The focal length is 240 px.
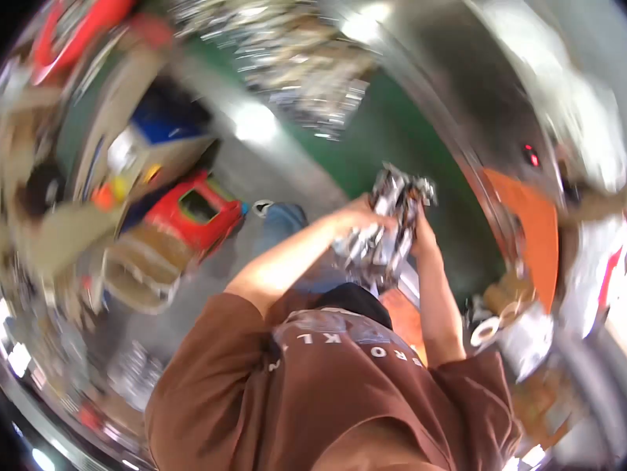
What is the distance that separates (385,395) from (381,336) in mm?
114

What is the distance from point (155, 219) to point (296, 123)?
697 mm

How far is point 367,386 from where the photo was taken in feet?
0.552

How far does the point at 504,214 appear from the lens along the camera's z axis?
24.58 inches

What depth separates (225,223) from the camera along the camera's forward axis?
3.540 ft

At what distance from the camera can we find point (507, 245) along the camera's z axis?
0.682 meters

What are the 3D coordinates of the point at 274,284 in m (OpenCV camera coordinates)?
(-0.059, 0.074, 0.359)

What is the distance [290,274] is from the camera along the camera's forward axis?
38.3 cm

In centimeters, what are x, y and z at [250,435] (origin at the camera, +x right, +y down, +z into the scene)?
(-4.9, 14.5, 12.6)

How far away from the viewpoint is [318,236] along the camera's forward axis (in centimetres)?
42.6

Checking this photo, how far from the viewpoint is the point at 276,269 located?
37.8cm

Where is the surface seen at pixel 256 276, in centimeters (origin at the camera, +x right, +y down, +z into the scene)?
(-8.7, 6.1, 35.4)

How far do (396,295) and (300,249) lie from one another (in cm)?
49.1

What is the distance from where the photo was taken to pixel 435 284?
44.4 cm

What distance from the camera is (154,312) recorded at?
0.657 meters
